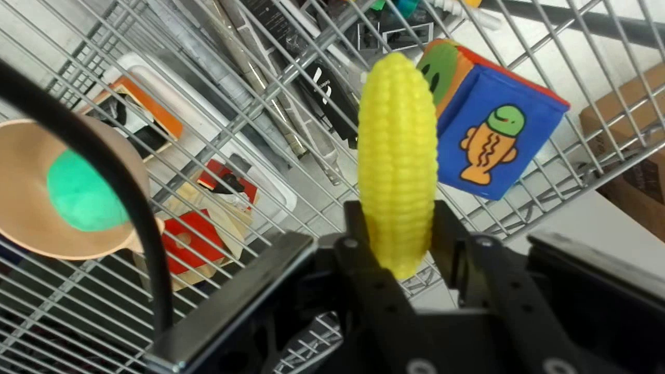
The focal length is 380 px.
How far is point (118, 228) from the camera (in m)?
0.302
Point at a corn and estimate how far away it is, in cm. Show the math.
Position in the image: (397, 156)
Opposite edges: (357, 166), (437, 166)
Apparent span = 437 - 357 = 80 px
Real span: about 3.2 cm
Distance = focal length * real span / apparent span = 380 * 3.2 / 80 = 15.2 cm
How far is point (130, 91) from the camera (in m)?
0.644
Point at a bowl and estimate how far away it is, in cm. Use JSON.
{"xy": [23, 167], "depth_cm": 28.1}
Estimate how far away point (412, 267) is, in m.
0.162
